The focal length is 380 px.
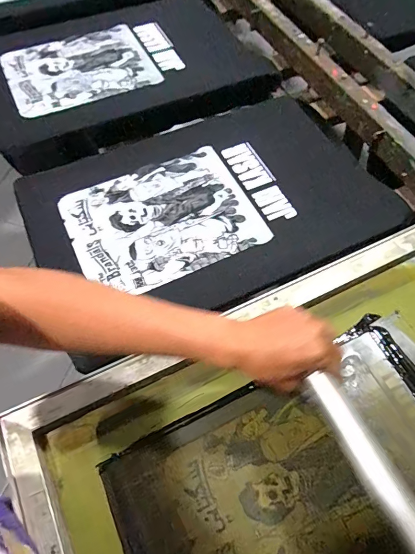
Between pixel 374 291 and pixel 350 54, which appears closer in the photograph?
pixel 374 291

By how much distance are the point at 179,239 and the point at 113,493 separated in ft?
1.285

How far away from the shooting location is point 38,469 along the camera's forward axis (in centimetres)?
44.8

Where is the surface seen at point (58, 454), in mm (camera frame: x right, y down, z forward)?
(-189, 227, 475)

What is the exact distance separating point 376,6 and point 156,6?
0.654 meters

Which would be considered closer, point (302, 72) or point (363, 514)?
point (363, 514)

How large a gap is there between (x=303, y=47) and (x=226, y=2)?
0.335 meters

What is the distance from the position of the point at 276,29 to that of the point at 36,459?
1039mm

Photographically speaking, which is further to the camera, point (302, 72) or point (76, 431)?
point (302, 72)

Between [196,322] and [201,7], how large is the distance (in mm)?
1058

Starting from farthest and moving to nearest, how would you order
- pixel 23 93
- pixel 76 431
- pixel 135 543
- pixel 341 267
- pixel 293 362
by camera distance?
pixel 23 93 > pixel 341 267 > pixel 76 431 > pixel 135 543 > pixel 293 362

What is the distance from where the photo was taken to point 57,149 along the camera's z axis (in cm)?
89.3

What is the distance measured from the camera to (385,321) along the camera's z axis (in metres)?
0.561

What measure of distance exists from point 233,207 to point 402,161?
34.0 cm

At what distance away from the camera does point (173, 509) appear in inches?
17.51

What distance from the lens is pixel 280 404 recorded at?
0.503 meters

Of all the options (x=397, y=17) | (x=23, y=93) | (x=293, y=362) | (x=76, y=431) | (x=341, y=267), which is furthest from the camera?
(x=397, y=17)

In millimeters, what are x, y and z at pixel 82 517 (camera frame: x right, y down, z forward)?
(-149, 289, 442)

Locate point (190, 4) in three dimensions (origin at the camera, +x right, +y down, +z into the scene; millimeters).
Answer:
(-43, -746, 1075)

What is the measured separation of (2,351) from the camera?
1.420 m

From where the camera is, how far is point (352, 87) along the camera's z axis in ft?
2.594

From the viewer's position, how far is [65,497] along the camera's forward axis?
1.478 ft

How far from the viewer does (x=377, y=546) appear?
422mm
